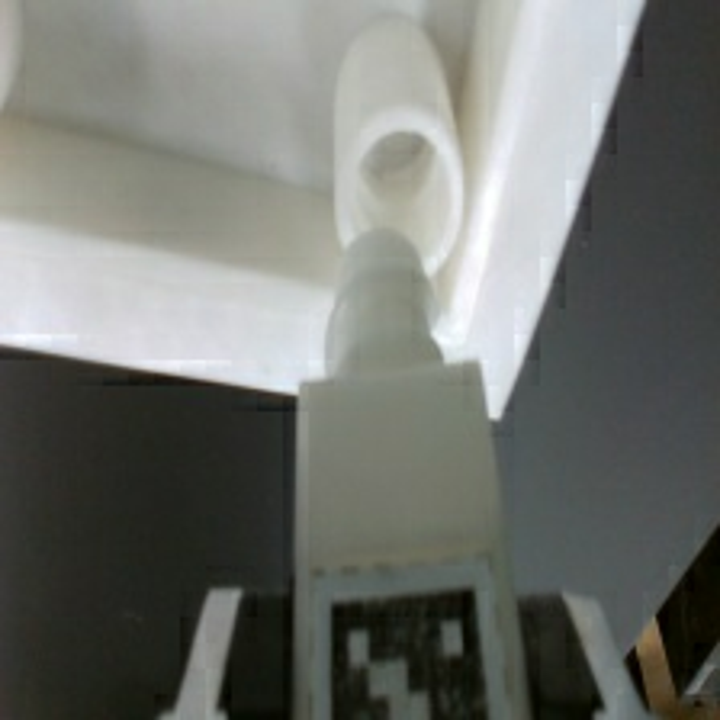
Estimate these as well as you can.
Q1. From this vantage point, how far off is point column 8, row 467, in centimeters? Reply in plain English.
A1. Estimated at 21.2cm.

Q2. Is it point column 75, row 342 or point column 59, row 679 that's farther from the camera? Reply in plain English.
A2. It would be point column 59, row 679.

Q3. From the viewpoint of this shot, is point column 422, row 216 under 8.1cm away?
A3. nope

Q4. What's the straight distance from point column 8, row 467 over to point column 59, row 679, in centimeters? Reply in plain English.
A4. ~11.6cm

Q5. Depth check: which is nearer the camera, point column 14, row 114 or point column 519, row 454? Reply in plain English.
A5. I'd say point column 14, row 114.

